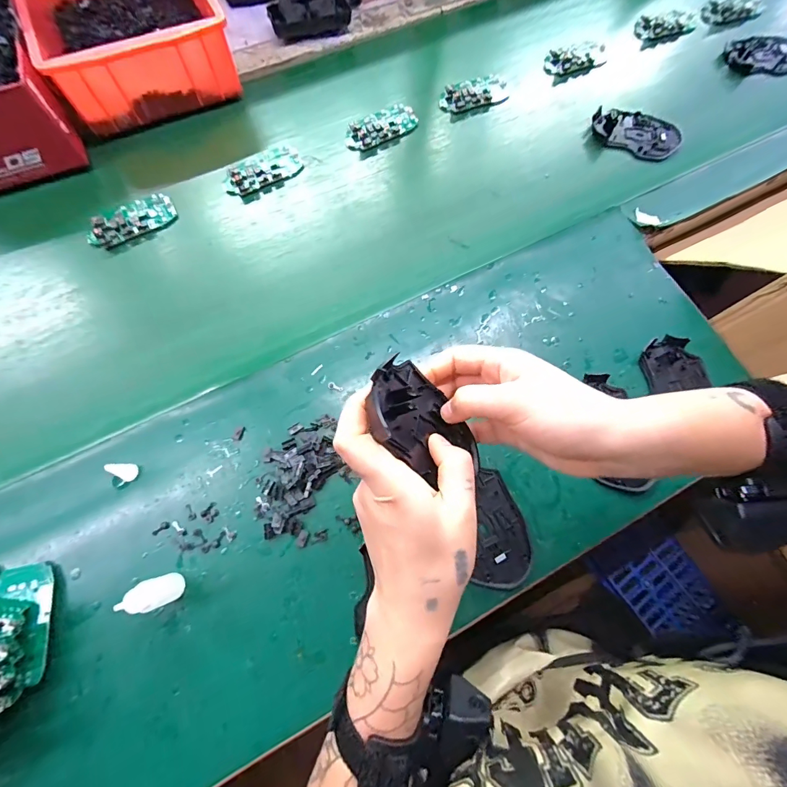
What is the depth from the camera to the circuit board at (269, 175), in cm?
47.2
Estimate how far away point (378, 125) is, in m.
0.493
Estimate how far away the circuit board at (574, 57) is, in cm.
54.8
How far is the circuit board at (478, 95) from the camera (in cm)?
52.3
